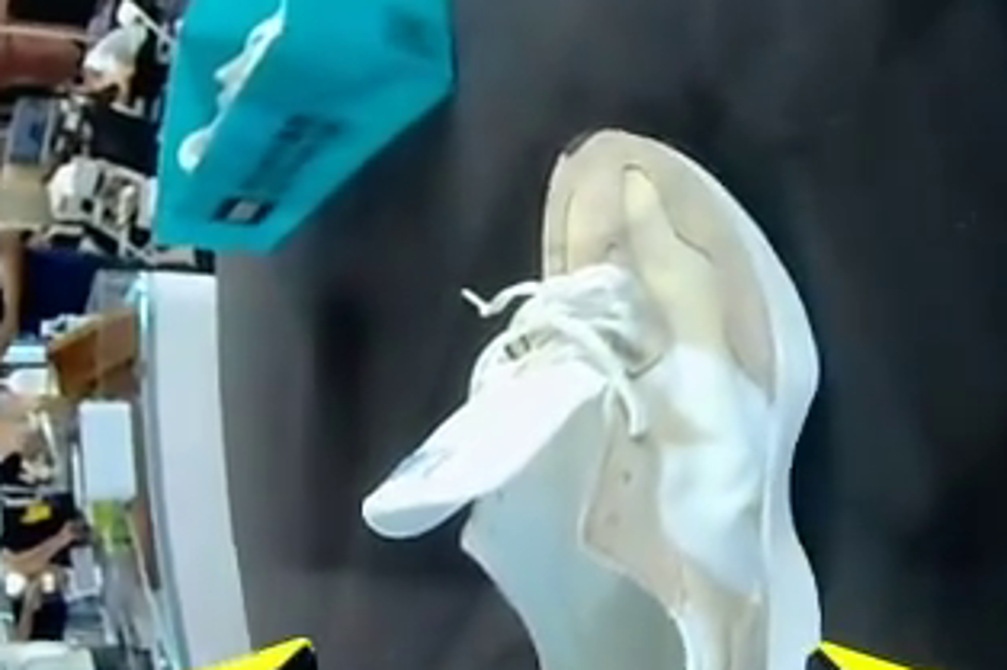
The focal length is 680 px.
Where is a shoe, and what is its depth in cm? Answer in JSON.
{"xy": [665, 472], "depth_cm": 22.8}
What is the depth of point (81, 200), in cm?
367.3
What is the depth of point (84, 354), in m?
1.23
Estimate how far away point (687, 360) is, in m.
0.25
